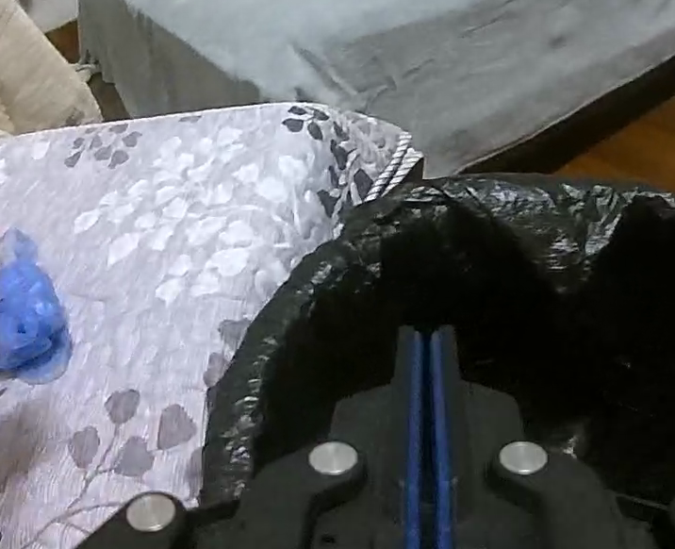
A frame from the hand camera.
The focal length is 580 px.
> What's the distance from my viewpoint to the grey bed at <421, 22>?
approx. 78.3 centimetres
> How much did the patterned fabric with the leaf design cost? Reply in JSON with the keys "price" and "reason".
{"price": null, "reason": "The photo shows no price tag or label, so the cost can't be told from it."}
> Quick one: depth of pixel <395, 136>?
approx. 53.2 centimetres
> Judge whether the bin at <280, 342> lies more than 10 centimetres away from the camera. Reply YES or NO.
YES
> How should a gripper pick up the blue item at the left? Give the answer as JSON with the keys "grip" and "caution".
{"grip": "Close the jaws gently around the bunched-up middle and lift straight up.", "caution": "It looks thin and crumpled, so avoid pinching the patterned cloth beneath it."}
> Between the bin at <280, 342> and the grey bed at <421, 22>, what's the distance?
approx. 67.0 centimetres
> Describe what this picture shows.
A gripper with blue-lined jaws is held over an opening lined with black plastic, next to a leaf-patterned cloth surface with a crumpled blue item on it and a grey-covered piece of furniture behind.
